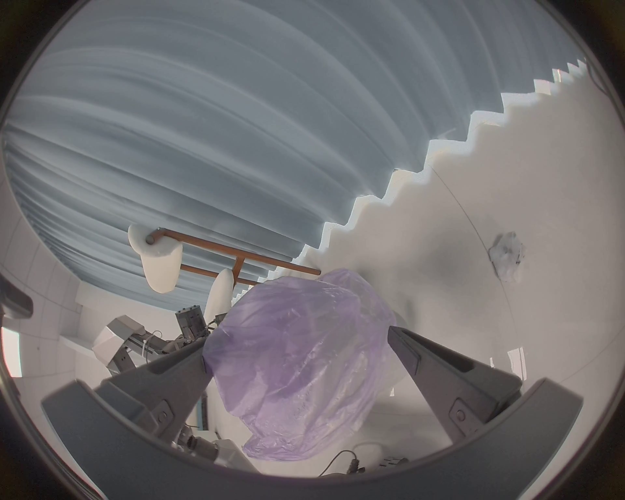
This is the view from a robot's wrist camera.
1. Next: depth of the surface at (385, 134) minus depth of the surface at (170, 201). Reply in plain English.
Looks like -135 millimetres.
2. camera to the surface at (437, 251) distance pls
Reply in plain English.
411 millimetres, roughly.
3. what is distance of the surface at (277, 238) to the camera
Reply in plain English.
835 millimetres or so.
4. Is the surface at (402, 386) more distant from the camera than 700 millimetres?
no
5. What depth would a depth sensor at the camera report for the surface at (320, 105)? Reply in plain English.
That's 370 millimetres.
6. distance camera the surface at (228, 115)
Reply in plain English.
Depth: 390 millimetres.
